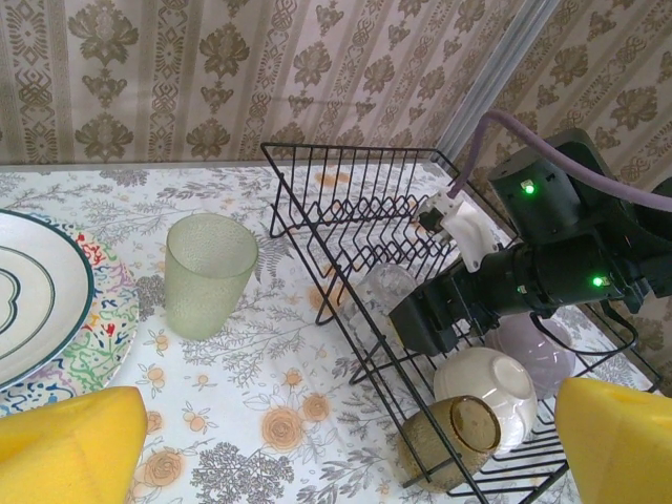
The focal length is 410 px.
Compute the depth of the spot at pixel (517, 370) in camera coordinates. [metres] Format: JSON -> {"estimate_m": 0.428}
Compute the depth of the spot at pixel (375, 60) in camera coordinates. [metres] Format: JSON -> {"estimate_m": 0.683}
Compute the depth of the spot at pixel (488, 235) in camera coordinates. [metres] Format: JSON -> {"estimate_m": 0.373}
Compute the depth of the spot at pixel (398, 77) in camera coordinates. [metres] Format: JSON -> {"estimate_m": 0.739}
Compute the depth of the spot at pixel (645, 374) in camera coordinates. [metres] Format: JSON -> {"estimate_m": 0.695}
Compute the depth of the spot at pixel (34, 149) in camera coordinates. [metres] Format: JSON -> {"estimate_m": 0.504}
